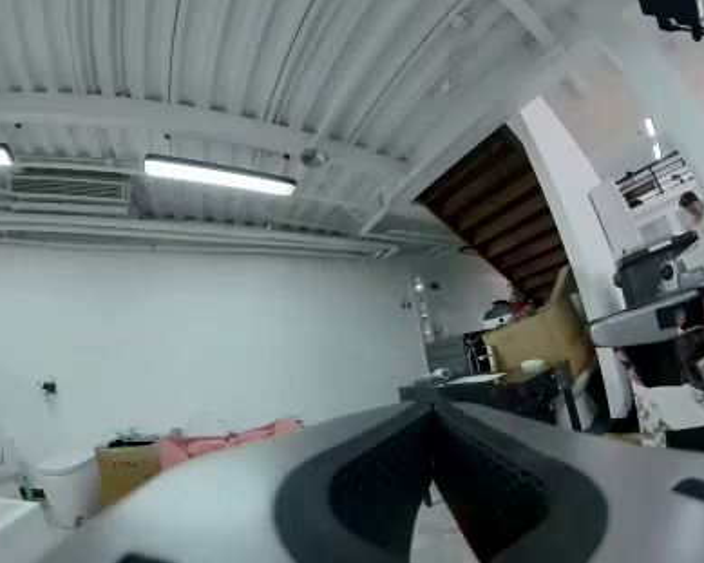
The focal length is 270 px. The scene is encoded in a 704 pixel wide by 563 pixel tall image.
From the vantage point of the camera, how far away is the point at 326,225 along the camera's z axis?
3607mm

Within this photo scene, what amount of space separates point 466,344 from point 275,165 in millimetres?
2306

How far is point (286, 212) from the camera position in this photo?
3.256 metres

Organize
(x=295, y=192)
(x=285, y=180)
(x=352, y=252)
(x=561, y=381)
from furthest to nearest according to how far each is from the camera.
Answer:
1. (x=352, y=252)
2. (x=295, y=192)
3. (x=285, y=180)
4. (x=561, y=381)

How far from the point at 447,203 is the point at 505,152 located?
3.016ft

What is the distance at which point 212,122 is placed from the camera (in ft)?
5.948

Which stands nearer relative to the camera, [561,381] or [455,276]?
[561,381]

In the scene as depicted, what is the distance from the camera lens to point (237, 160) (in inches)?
92.65

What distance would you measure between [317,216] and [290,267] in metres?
0.715

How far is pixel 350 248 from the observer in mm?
3521

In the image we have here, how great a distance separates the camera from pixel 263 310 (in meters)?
3.189

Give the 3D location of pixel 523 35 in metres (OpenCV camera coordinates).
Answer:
(1.076, -1.739, 1.229)

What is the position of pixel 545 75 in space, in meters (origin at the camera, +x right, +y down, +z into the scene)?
(1.227, -1.431, 1.259)

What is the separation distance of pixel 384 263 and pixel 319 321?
1.383 meters

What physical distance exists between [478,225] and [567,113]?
1.866 m

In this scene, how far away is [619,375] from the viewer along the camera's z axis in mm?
1035

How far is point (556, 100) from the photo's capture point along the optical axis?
2.169m

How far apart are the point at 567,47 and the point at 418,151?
1.523 metres

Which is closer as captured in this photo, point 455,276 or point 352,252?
point 352,252

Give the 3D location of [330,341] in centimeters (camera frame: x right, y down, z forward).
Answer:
(-27.5, 72.5, 337.9)

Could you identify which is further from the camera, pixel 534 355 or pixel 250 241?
pixel 250 241

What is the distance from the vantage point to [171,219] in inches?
119.66

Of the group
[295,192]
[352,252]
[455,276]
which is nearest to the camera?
[295,192]
